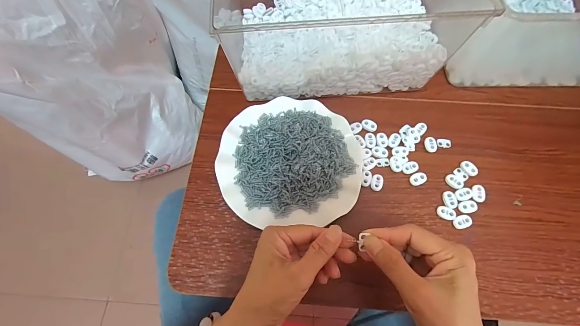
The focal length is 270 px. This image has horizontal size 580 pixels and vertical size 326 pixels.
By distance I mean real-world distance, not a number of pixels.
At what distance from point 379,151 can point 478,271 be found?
18.4 centimetres

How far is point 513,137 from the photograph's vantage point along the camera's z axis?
38.6 cm

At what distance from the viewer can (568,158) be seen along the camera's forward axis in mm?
366

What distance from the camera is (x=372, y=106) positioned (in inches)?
16.03

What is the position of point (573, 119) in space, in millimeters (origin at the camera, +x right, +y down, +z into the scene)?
(408, -62, 385)

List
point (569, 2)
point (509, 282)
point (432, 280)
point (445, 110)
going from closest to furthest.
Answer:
1. point (432, 280)
2. point (509, 282)
3. point (445, 110)
4. point (569, 2)

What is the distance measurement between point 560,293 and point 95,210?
1.220 m

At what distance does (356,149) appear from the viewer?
1.171ft

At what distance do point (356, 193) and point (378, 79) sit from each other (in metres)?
0.170

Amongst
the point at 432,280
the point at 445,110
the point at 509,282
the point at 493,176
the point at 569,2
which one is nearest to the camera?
the point at 432,280

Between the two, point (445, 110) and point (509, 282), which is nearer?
point (509, 282)

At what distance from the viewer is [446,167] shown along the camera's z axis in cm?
36.7

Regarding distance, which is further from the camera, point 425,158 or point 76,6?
point 76,6

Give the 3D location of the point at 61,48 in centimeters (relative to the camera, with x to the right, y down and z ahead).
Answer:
(-46.6, -23.4, 54.7)

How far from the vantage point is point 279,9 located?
0.444 meters

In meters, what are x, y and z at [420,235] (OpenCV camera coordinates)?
(0.116, 0.065, 0.240)

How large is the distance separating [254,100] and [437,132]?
272 mm

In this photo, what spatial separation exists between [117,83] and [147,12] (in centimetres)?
19.2

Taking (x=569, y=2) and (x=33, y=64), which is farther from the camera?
(x=33, y=64)

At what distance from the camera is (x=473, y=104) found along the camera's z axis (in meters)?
0.403

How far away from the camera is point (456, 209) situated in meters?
0.341

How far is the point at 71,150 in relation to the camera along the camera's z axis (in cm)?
64.7

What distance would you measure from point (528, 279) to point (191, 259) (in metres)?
0.405
